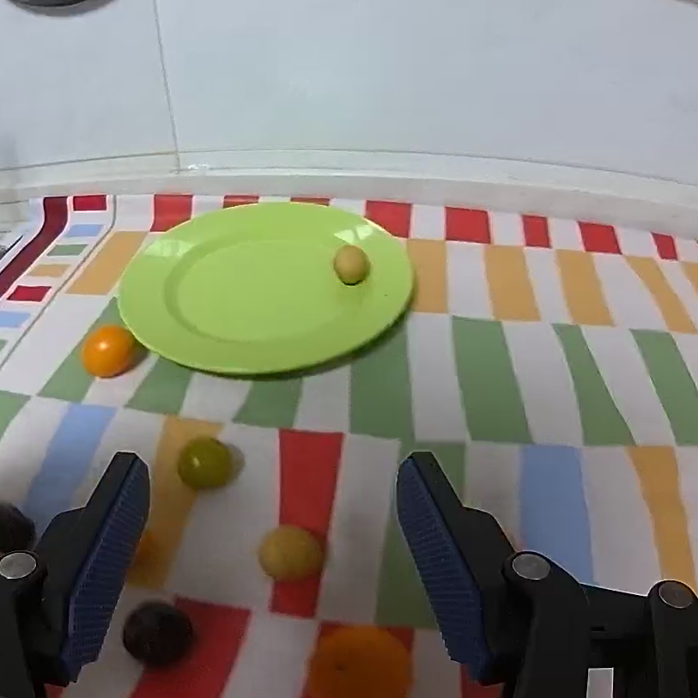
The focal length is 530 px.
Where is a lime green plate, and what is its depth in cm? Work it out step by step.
Pixel: (239, 290)
Opposite edges: (120, 304), (412, 272)
Apparent size = sqrt((412 - 120)^2 + (304 - 272)^2) = 294 px
Real size ≈ 21.5 cm
Depth = focal length * real size / apparent size = 530 * 21.5 / 294 = 38.8 cm
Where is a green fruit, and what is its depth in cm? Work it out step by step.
Pixel: (205, 460)
Opposite edges: (178, 463), (233, 463)
Apparent size = 233 - 178 = 55 px
Real size ≈ 2.8 cm
Depth = focal length * real size / apparent size = 530 * 2.8 / 55 = 27.0 cm
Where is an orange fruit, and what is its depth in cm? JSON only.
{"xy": [358, 666], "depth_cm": 16.2}
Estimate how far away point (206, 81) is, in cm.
44.9
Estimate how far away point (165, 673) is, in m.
0.190
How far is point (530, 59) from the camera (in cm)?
38.0
